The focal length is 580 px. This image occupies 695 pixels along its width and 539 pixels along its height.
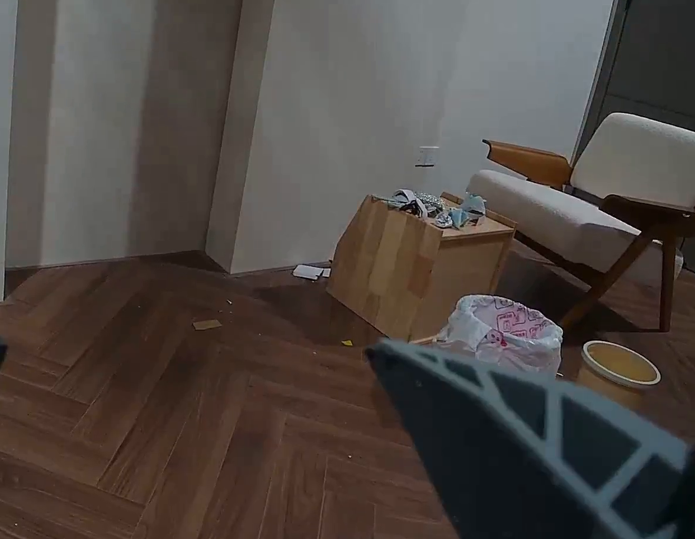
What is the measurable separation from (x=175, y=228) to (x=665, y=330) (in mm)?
1963

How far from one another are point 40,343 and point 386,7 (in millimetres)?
1627

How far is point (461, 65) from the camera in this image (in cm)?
282.2

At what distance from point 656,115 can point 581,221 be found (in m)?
2.04

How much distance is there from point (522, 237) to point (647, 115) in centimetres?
193.5

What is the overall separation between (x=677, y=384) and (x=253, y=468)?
1.55 metres

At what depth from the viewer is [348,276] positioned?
1.98 m

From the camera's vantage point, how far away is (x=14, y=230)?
160.6 cm

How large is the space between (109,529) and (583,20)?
364.9 cm

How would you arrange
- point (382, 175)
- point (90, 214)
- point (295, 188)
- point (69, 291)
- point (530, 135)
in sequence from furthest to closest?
point (530, 135)
point (382, 175)
point (295, 188)
point (90, 214)
point (69, 291)

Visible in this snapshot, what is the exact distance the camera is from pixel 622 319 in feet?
8.26

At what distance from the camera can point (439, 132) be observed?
2.89 metres

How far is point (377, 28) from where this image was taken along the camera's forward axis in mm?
2056

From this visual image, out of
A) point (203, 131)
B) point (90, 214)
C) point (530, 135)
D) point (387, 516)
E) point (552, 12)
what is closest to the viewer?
point (387, 516)

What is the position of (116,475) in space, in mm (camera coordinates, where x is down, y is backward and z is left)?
(414, -1084, 431)

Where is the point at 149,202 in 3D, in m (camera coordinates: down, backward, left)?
(-0.215, -1.905, 0.663)

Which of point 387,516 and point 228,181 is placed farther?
point 228,181

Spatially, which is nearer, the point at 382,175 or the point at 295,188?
the point at 295,188

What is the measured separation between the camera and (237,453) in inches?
48.98

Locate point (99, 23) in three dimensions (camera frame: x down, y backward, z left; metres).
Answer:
(-0.725, -1.518, 0.710)

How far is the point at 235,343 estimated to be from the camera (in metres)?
1.63

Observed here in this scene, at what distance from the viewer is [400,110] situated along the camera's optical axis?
2.32 meters

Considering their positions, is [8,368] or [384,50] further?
[384,50]
